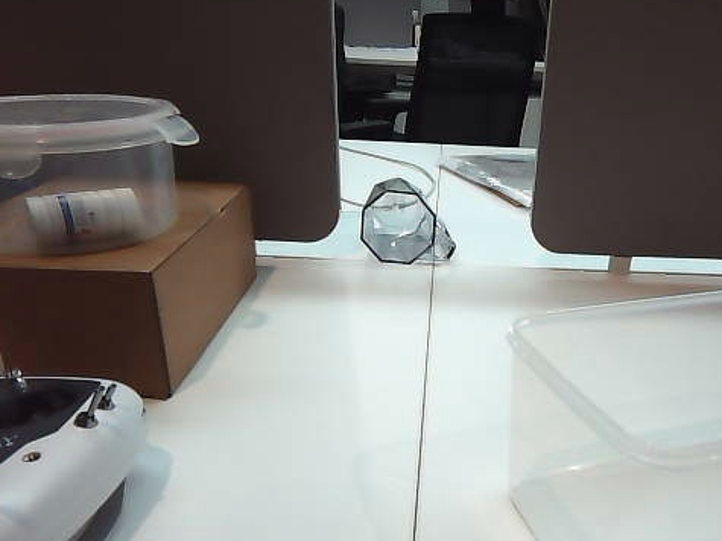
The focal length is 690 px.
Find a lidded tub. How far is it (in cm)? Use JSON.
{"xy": [72, 167], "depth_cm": 44.7}
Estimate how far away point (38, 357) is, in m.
0.480
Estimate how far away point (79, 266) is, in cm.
45.2
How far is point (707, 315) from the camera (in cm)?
38.5
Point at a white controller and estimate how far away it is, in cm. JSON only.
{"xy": [34, 490], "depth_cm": 29.1}
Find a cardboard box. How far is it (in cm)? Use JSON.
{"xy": [110, 298], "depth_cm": 46.4}
